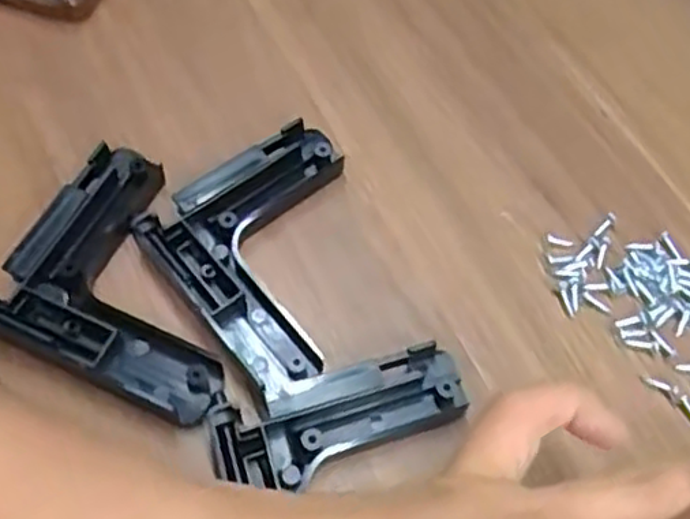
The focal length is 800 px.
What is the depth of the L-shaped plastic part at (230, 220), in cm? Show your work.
Opposite edges: (186, 186), (319, 377)
Physical span ~ 7.5 cm
Span in the image = sqrt((319 - 186)**2 + (377 - 186)**2) = 233 px
Distance = focal length * physical span / span in the image = 800 * 7.5 / 233 = 25.8 cm
